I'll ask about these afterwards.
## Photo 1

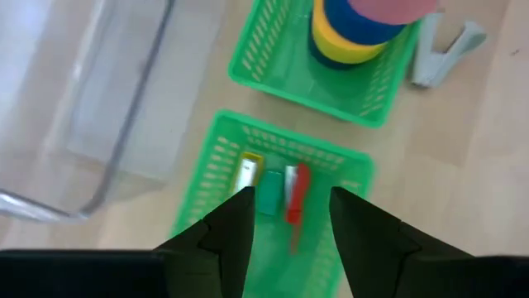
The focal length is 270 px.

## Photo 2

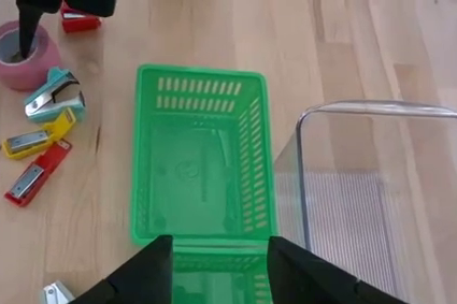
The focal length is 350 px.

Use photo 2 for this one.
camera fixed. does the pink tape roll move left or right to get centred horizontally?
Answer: right
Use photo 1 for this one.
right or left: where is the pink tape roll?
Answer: right
